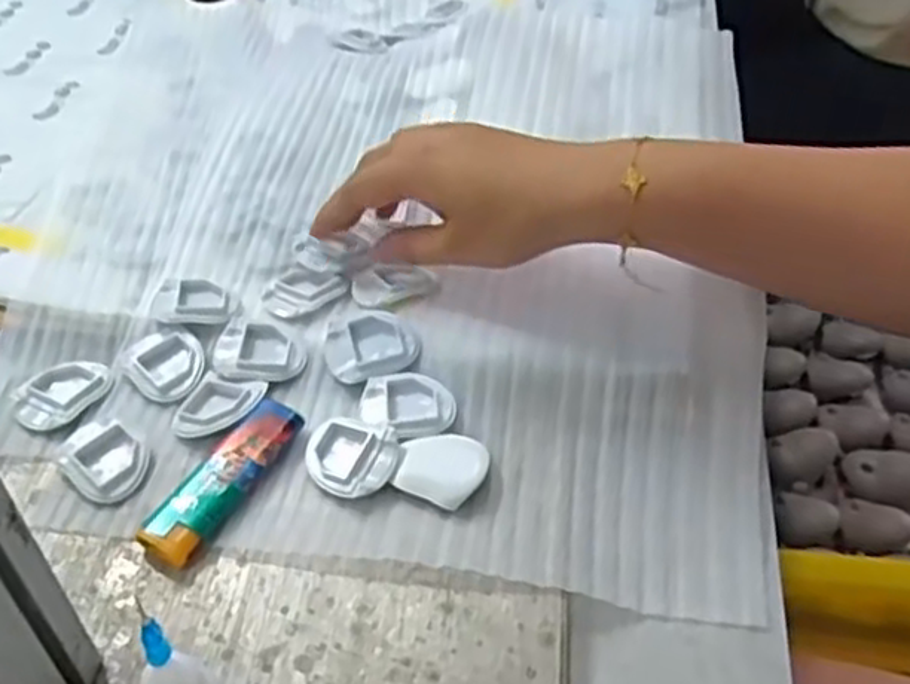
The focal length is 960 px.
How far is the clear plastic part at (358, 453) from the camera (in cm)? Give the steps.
Edges: (304, 457), (400, 457)
Real size ~ 3.8 cm
Size in the image = 400 - 304 = 96 px
Distance = focal length * real size / size in the image = 960 * 3.8 / 96 = 38.0 cm
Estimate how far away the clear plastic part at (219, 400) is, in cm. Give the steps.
Edges: (172, 429), (268, 384)
Real size ~ 4.5 cm
Size in the image = sqrt((268 - 172)**2 + (429 - 384)**2) = 106 px
Distance = focal length * real size / size in the image = 960 * 4.5 / 106 = 40.8 cm
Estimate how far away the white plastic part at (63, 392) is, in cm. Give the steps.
Edges: (15, 418), (109, 367)
Real size ~ 4.6 cm
Size in the image = sqrt((109 - 15)**2 + (418 - 367)**2) = 107 px
Distance = focal length * real size / size in the image = 960 * 4.6 / 107 = 41.3 cm
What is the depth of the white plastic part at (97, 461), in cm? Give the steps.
Edges: (72, 433), (135, 491)
Real size ~ 3.4 cm
Size in the image = sqrt((135 - 72)**2 + (491 - 433)**2) = 86 px
Distance = focal length * real size / size in the image = 960 * 3.4 / 86 = 38.0 cm
